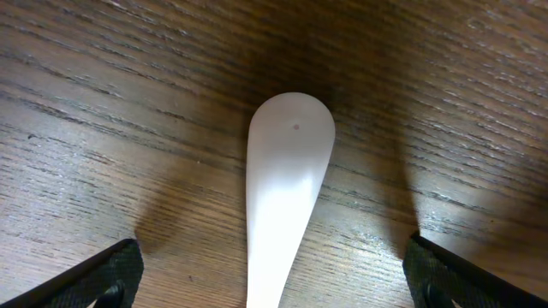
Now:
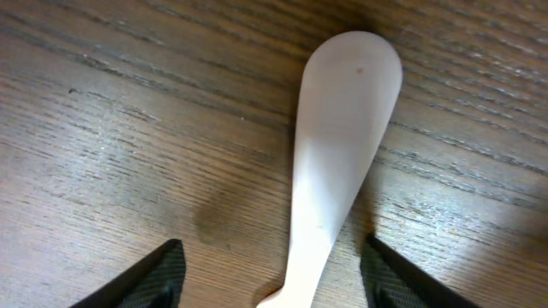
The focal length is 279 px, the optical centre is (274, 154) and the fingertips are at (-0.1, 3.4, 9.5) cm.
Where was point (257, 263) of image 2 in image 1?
[219, 293]
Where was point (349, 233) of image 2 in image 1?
[304, 262]
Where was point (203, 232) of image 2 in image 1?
[165, 265]
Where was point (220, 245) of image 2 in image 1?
[182, 277]
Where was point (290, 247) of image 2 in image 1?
[249, 277]
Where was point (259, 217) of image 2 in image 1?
[218, 250]
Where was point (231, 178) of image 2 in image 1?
[190, 214]
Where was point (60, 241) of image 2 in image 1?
[15, 280]
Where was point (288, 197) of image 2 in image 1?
[244, 230]
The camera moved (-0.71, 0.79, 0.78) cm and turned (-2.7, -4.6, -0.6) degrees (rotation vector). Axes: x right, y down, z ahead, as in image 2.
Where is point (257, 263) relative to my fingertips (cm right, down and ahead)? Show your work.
In image 1: (219, 293)
Lens distortion: small
With the camera's turn undone = (219, 293) rotated by (2.7, 4.6, 0.6) degrees = (242, 275)
Shift in x = 242 - 257 = -15 px
Pixels from centre = 242 - 274 = -32 px
Depth = (focal length * move right - pixels from centre * move ahead) / shift = (279 * (-0.71) - (-32) * 0.78) / (-15) = (-198.09 - (-24.96)) / (-15) = -173.13 / (-15) = 11.5 cm
Right of the camera = (x - centre x) * depth / focal length = (257 - 274) * 11.5 / 279 = -0.7 cm
Down from the camera = (y - centre y) * depth / focal length = (263 - 154) * 11.5 / 279 = 4.5 cm
Offset = (right, down, depth) - fingertips = (-0.7, 4.5, 11.5) - (-0.1, 3.4, 9.5) = (-0.6, 1.1, 2.0) cm
Would the fingertips close on that exact spot? no
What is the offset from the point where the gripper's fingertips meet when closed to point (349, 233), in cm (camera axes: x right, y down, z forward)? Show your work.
In image 1: (304, 262)
Lens distortion: small
With the camera's turn undone = (304, 262) rotated by (2.7, 4.6, 0.6) degrees = (325, 249)
Shift in x = 325 - 349 = -24 px
Pixels from centre = 325 - 274 = 51 px
Depth = (focal length * move right - pixels from centre * move ahead) / shift = (279 * (-0.71) - 51 * 0.78) / (-24) = (-198.09 - 39.78) / (-24) = -237.87 / (-24) = 9.9 cm
Right of the camera = (x - centre x) * depth / focal length = (349 - 274) * 9.9 / 279 = 2.7 cm
Down from the camera = (y - centre y) * depth / focal length = (233 - 154) * 9.9 / 279 = 2.8 cm
Offset = (right, down, depth) - fingertips = (2.7, 2.8, 9.9) - (-0.1, 3.4, 9.5) = (2.8, -0.6, 0.4) cm
Would the fingertips close on that exact spot? maybe
